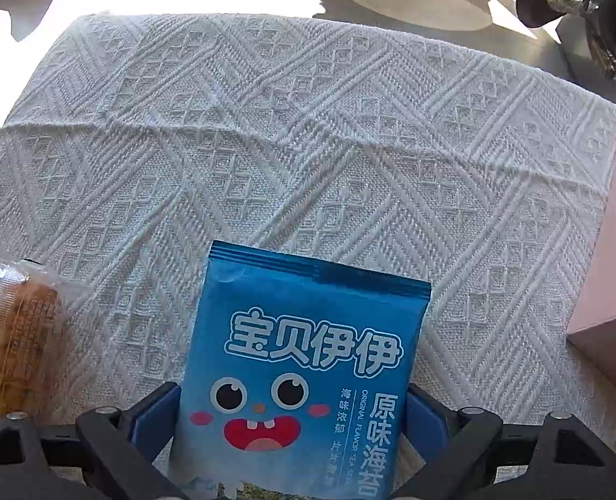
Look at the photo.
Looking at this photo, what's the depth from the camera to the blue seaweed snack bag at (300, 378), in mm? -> Roughly 110 mm.
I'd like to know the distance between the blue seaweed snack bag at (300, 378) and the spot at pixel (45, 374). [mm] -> Roughly 116 mm.
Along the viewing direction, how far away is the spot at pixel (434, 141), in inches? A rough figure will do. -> Roughly 8 in.
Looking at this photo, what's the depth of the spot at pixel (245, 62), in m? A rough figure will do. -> Roughly 0.21 m.
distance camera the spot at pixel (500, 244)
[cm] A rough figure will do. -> Roughly 18 cm.
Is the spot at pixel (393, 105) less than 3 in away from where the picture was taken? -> No.
